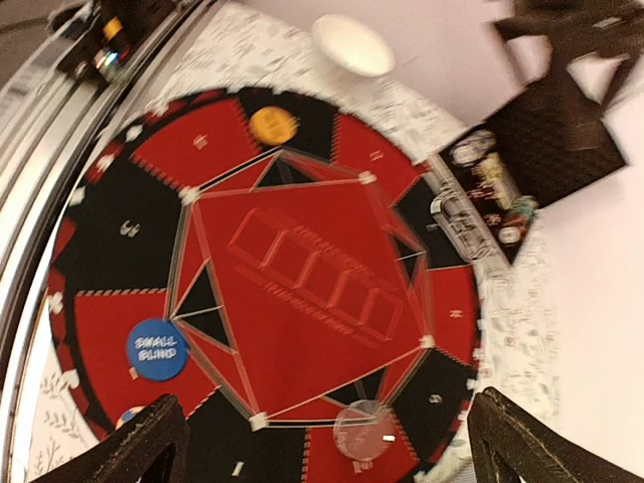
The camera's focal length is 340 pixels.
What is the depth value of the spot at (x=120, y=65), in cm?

Around 29.6 cm

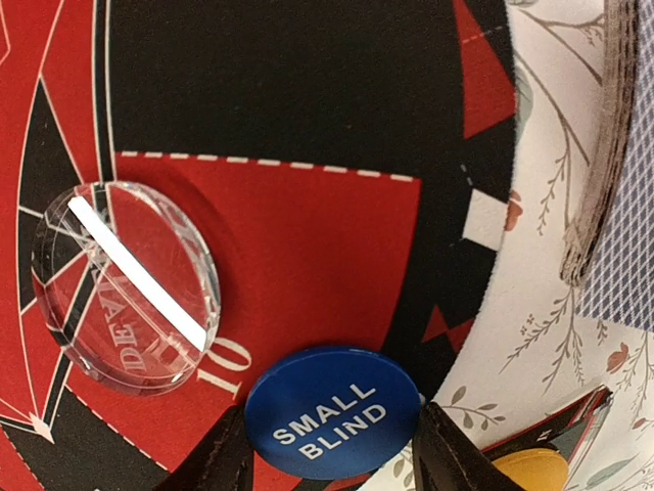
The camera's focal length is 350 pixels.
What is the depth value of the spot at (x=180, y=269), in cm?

Around 8.0 cm

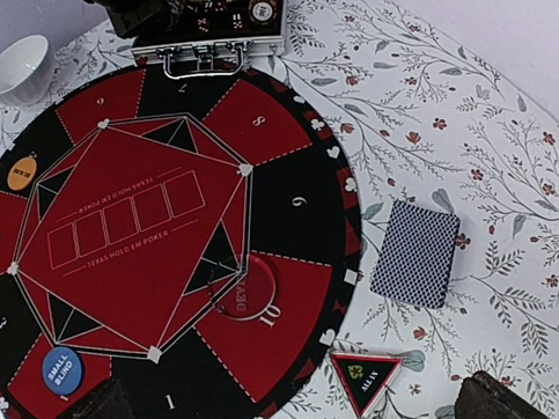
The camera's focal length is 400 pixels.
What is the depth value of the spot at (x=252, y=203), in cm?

Around 38.6 cm

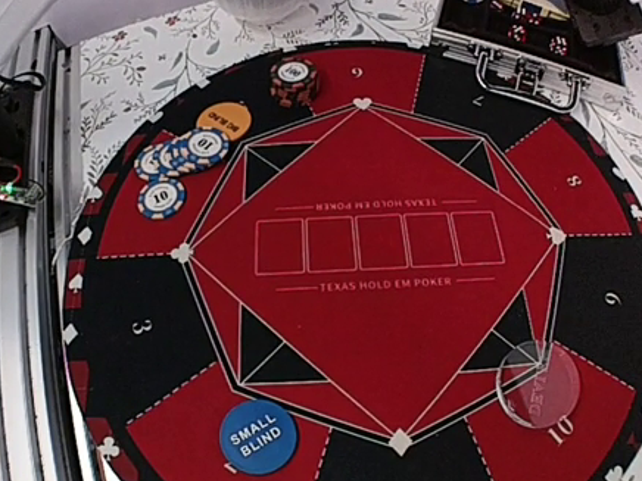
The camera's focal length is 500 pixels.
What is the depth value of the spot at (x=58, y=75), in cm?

Around 49.4 cm

